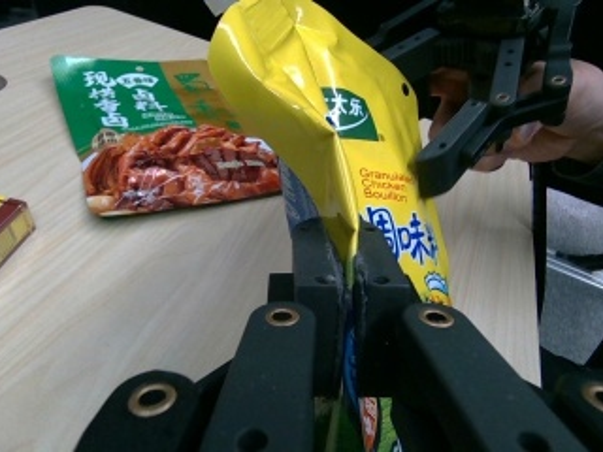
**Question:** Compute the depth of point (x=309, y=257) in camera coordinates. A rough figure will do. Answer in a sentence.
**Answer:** Point (x=309, y=257) appears at a camera distance of 9cm.

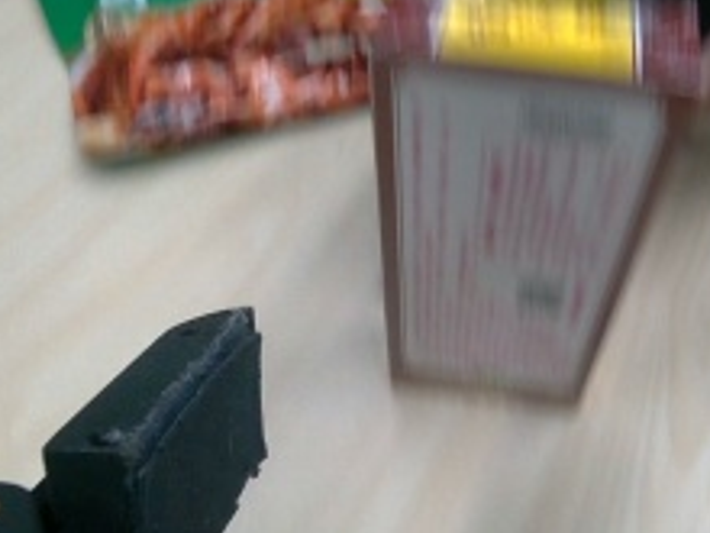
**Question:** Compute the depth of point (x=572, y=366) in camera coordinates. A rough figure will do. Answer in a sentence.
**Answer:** Point (x=572, y=366) appears at a camera distance of 19cm.

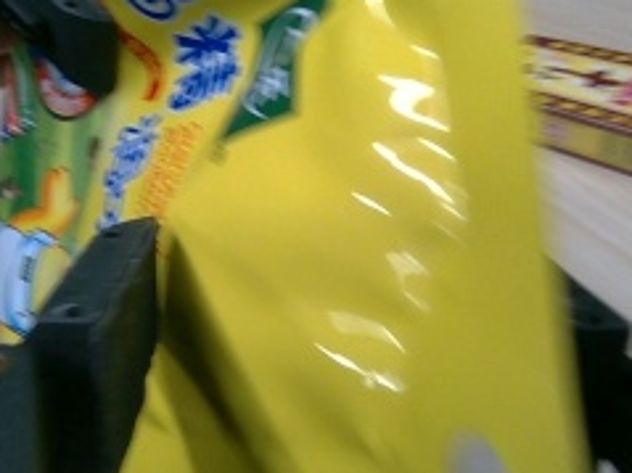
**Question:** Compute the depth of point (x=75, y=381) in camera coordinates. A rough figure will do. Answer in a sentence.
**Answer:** Point (x=75, y=381) appears at a camera distance of 7cm.

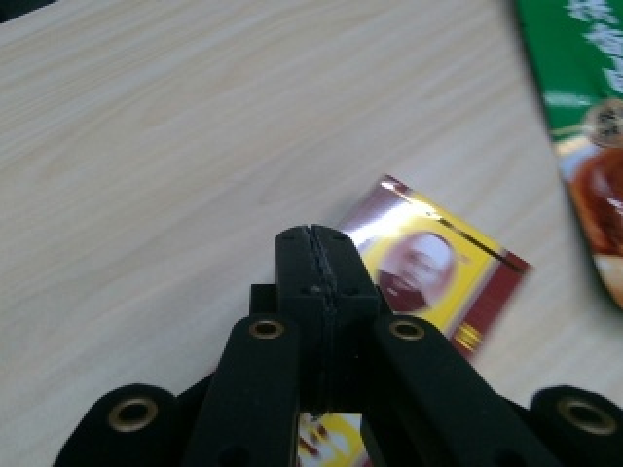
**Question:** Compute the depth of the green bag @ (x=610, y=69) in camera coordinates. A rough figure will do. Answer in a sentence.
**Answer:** The green bag @ (x=610, y=69) appears at a camera distance of 21cm.

